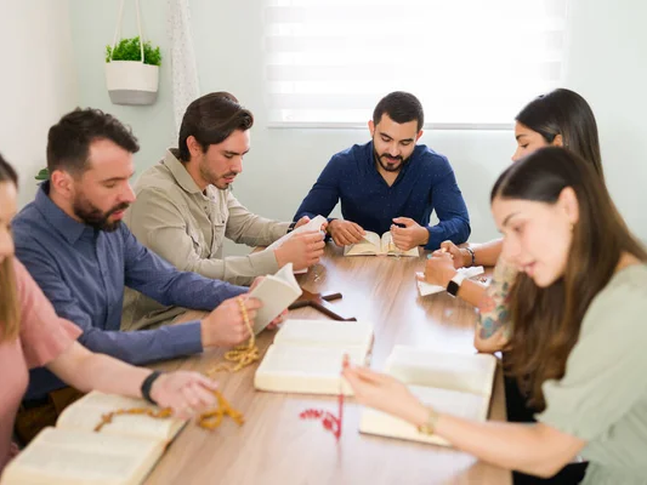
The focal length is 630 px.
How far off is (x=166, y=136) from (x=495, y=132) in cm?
193

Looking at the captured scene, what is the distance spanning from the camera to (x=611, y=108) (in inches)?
135

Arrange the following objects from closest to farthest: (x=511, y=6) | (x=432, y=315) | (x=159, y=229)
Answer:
(x=432, y=315) → (x=159, y=229) → (x=511, y=6)

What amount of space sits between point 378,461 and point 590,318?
0.44m

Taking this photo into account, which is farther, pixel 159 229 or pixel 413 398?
pixel 159 229

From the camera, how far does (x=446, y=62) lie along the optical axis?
138 inches

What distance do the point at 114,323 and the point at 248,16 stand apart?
231cm

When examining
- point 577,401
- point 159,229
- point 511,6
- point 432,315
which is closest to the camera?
point 577,401

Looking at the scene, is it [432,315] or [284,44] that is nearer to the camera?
[432,315]

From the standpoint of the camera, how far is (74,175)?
1.63 m

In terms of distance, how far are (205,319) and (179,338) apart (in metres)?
0.08

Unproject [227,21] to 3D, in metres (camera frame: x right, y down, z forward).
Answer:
(-0.55, -1.27, 3.61)

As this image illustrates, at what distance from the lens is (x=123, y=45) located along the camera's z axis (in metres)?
3.48

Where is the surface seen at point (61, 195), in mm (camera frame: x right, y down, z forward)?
(-678, -121, 1630)

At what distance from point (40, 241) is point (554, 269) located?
1.19 metres

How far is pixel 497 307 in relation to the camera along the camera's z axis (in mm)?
1493

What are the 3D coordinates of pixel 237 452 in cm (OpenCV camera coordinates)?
(-15, 38, 112)

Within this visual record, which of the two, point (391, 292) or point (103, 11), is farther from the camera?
point (103, 11)

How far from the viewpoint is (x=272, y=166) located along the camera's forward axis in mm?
3800

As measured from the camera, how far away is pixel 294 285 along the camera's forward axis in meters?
1.51

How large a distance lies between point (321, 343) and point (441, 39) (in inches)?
98.2

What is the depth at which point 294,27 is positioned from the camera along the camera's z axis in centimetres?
357

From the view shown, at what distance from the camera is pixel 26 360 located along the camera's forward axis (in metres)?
1.31
